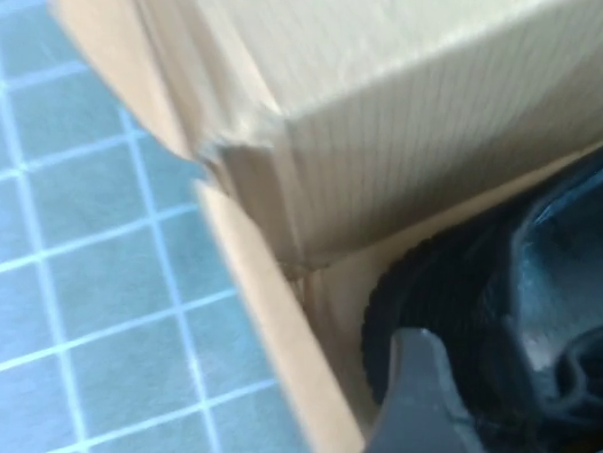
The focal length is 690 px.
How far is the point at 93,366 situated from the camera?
0.936ft

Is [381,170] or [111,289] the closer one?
[381,170]

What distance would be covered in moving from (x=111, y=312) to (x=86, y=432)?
0.159ft

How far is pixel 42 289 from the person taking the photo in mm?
297

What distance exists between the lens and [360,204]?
240mm

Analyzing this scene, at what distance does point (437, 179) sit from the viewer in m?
0.250

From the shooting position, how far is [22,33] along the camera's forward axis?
1.093 feet

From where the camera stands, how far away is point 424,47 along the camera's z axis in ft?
0.563

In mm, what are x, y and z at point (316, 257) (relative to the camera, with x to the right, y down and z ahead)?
(6, 12, 274)

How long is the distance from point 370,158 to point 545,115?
7.0 centimetres

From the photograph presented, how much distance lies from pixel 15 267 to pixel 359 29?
0.197 m

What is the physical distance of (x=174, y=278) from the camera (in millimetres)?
293

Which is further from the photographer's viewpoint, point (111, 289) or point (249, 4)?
point (111, 289)

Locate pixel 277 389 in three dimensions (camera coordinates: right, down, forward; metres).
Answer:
(-0.009, 0.065, 0.276)

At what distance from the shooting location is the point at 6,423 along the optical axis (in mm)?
282

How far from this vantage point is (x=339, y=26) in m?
0.175

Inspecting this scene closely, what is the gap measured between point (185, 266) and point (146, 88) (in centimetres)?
13.3

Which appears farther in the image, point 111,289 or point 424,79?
point 111,289

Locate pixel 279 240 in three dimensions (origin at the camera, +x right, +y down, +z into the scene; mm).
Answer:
(-8, 5, 239)

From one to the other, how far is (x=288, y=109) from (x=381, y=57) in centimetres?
2.6

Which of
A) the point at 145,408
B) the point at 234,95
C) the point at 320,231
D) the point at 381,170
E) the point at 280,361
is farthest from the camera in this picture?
the point at 145,408

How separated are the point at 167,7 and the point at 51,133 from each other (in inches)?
6.10

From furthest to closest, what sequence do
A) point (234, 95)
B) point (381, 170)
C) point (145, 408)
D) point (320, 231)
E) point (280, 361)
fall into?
1. point (145, 408)
2. point (320, 231)
3. point (381, 170)
4. point (234, 95)
5. point (280, 361)
